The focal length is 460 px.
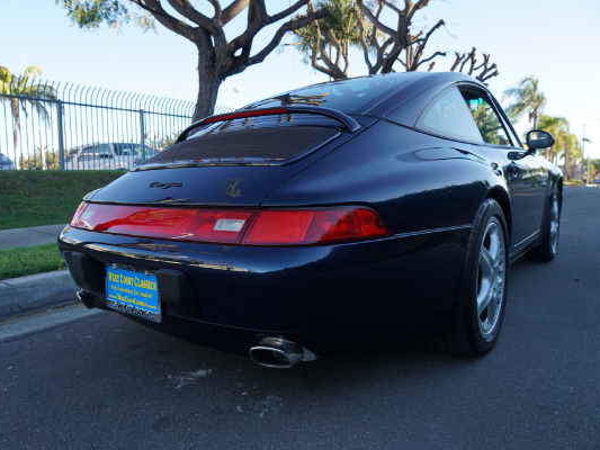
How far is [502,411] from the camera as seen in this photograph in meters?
1.81

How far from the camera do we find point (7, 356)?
2.44 metres

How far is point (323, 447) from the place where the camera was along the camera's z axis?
1.60 meters

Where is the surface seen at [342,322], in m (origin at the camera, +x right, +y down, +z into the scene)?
(0.15, 0.34, 1.63)

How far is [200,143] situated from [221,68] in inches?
327

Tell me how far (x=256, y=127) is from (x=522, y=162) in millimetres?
1989

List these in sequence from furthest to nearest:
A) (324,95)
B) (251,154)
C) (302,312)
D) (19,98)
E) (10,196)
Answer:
(19,98) > (10,196) > (324,95) > (251,154) > (302,312)

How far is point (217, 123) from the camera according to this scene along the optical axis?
2.53 metres

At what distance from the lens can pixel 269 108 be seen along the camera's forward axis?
2.29 metres

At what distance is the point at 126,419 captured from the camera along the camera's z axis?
5.88 feet

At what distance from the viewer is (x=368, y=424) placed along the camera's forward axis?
1.73 m

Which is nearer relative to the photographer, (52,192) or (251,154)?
(251,154)

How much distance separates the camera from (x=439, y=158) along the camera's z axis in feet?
6.79

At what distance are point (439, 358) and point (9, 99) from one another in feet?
33.3

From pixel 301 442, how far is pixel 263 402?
0.31 meters

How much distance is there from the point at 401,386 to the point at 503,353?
2.23 feet

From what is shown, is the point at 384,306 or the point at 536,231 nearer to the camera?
the point at 384,306

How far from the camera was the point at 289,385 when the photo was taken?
2035 mm

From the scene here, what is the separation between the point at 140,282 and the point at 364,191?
957 millimetres

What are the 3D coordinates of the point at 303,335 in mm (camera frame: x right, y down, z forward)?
(12, 388, 1611)

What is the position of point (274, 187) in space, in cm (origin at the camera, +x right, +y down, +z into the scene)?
(-9, -13, 162)

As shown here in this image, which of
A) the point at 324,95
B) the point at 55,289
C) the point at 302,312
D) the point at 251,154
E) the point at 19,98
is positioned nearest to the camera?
the point at 302,312

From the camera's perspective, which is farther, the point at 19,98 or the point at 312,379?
the point at 19,98
